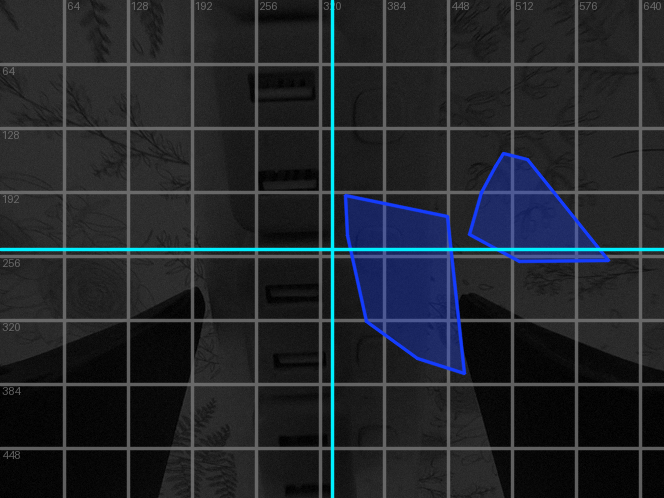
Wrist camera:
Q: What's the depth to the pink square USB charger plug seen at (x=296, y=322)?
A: Approx. 0.093 m
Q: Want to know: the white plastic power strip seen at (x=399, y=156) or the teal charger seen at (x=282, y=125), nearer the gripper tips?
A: The white plastic power strip
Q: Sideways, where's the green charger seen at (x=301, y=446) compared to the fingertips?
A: Left: 0.006 m
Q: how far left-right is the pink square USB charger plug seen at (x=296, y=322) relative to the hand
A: Left: 0.007 m
